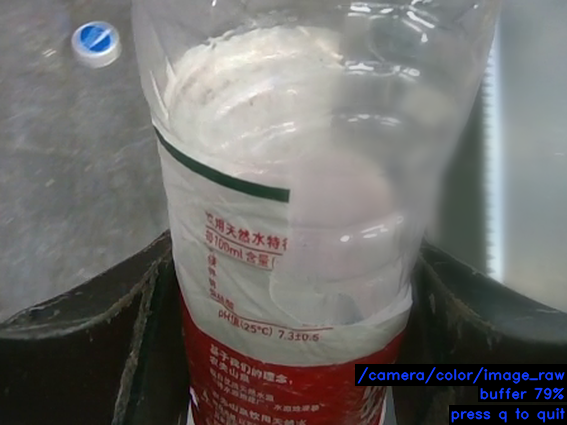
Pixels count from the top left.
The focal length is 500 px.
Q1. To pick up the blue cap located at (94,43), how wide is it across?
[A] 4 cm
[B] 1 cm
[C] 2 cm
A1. [A] 4 cm

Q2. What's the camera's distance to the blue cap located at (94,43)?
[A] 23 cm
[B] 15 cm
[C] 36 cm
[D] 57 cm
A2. [C] 36 cm

